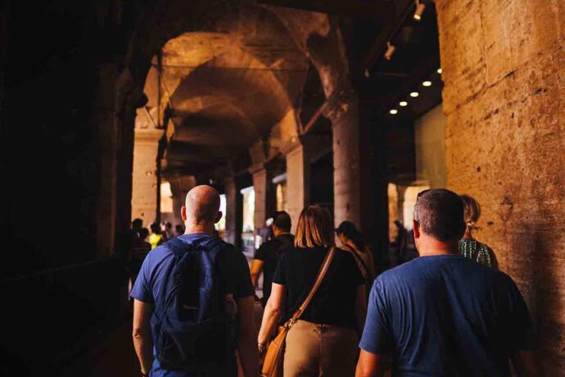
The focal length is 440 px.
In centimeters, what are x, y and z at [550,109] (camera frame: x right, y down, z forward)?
(137, -40, 224)

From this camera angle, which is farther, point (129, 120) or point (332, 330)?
point (129, 120)

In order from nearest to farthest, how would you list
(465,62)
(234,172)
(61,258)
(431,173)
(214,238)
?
(214,238)
(465,62)
(61,258)
(431,173)
(234,172)

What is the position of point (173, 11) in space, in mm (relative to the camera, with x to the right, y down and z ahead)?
(-2019, -3260, 8102)

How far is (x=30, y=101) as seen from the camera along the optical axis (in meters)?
5.48

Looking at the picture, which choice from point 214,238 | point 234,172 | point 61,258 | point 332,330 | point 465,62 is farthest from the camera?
point 234,172

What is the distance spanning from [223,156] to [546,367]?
2085cm

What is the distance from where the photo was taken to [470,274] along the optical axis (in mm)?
1332

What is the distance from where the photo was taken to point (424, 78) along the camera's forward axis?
6703 mm

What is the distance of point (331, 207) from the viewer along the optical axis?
14.1 meters

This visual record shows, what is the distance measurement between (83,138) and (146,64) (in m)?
2.71

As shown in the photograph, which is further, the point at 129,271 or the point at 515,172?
the point at 129,271

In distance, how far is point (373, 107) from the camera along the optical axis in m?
8.34

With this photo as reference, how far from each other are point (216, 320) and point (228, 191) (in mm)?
21405

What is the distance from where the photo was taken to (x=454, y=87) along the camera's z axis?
3.35m

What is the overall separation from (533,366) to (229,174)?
72.2 feet

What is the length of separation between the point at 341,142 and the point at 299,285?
706cm

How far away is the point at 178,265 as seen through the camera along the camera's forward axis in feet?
5.67

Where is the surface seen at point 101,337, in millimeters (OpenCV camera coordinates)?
(-2102, 1722, 5082)

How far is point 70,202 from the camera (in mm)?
5633

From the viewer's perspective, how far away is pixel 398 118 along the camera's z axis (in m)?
10.8

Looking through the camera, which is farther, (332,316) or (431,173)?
(431,173)

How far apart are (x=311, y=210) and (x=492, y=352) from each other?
1.38m
